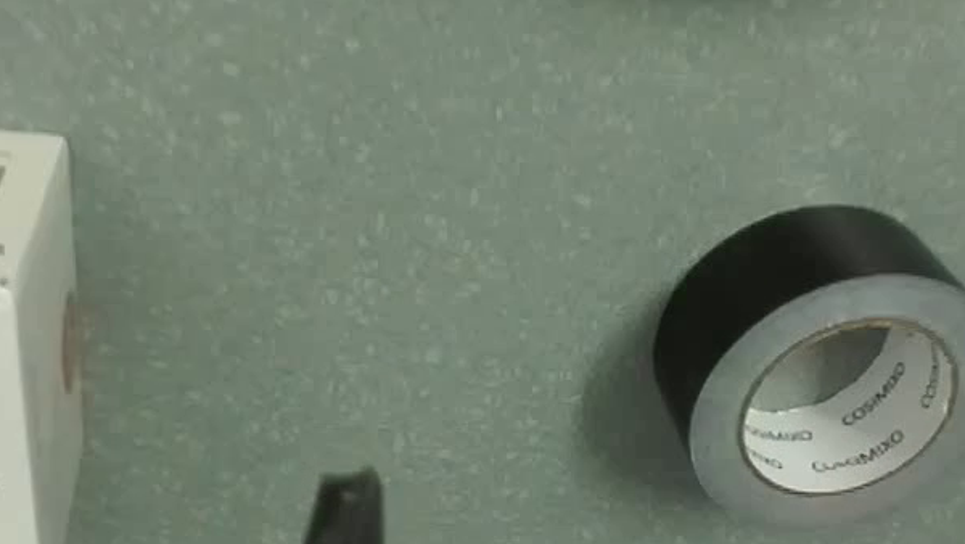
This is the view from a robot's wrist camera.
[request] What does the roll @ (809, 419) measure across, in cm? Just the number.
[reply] 10.7
